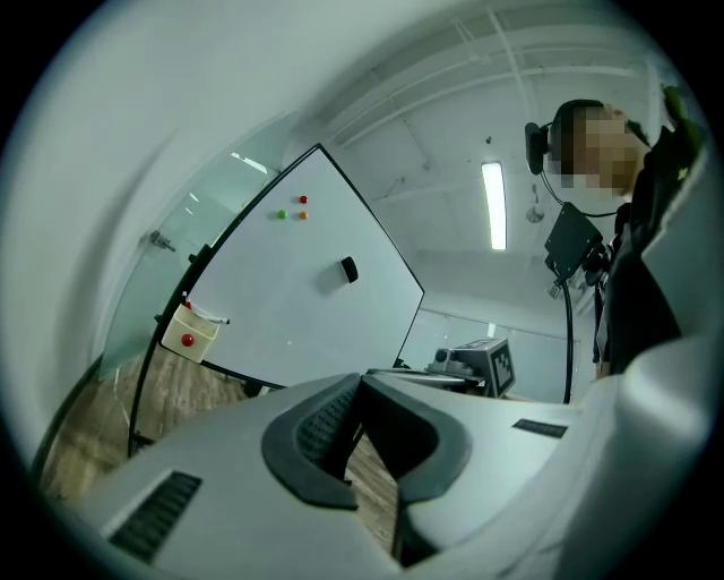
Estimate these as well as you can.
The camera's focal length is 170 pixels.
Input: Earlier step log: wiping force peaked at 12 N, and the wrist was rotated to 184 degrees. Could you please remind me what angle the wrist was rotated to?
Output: 184 degrees
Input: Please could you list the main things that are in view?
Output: In view are a whiteboard, small round magnets, a black eraser, a pale holder with markers, a gripper, a ceiling light and a person with a pixelated face.
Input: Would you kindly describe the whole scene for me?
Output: The photo shows a bright indoor room with white walls and a wood-look floor, seen from just behind a gripper with dark jaws. A board stands in front of it with coloured round magnets and a dark eraser on its surface, and a pale box is attached near its edge. On the right is a person with a blurred face wearing headphones or a headset.
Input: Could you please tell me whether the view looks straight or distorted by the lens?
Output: It is strongly distorted by a fisheye lens, with dark, rounded corners around the view.
Input: Estimate how far from the lens the black eraser at (348, 271) is. Use centimeters. Round it. Spell it out.
Output: sixty-nine centimetres
Input: which is nearer, the whiteboard at (307, 307) or pixel (453, 279)
Output: the whiteboard at (307, 307)
